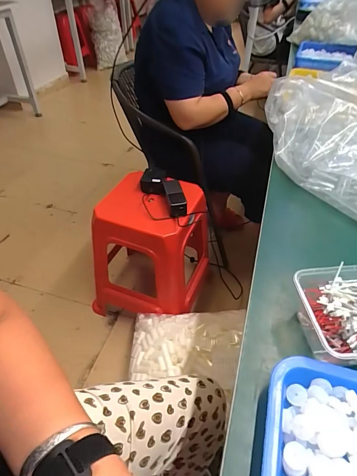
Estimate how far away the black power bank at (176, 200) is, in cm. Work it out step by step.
Opposite edges: (170, 179), (180, 216)
Actual span ≈ 12.0 cm
Apparent span = sqrt((180 - 170)^2 + (216 - 179)^2) = 38 px
Focal length ≈ 320 px
Distance from the camera = focal length * actual span / apparent span = 320 * 12.0 / 38 = 101.1 cm
